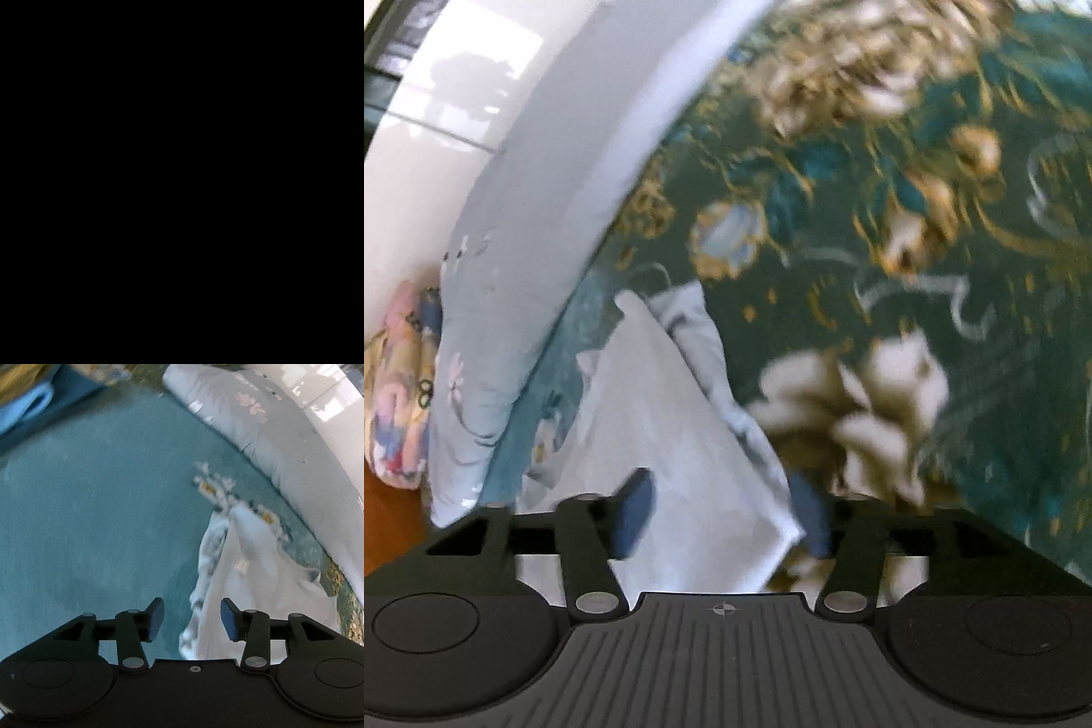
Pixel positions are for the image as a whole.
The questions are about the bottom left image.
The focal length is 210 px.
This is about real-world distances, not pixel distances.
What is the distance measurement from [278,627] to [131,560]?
17.5 centimetres

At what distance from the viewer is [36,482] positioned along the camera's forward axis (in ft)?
0.648

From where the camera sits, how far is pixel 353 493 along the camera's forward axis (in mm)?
860

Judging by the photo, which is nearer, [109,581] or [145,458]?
[109,581]

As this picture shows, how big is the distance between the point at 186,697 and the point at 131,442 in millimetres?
326

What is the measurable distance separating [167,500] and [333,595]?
46.8 centimetres

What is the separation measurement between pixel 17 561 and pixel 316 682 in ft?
0.785

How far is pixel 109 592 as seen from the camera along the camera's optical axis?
0.202 metres

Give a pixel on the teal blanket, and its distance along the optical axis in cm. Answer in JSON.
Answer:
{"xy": [81, 532], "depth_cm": 21.0}

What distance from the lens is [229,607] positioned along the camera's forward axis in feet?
0.373

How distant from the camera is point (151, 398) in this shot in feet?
1.175

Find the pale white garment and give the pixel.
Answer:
(252, 577)

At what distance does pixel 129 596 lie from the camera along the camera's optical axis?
210 mm

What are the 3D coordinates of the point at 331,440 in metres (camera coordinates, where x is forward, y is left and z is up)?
(1.159, -1.140, 0.837)

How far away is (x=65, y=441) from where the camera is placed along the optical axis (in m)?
0.233

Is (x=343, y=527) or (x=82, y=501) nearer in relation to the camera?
(x=82, y=501)

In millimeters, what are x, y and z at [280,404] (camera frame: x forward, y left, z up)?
(728, -442, 666)

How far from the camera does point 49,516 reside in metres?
0.195

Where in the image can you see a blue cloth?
(8,421)
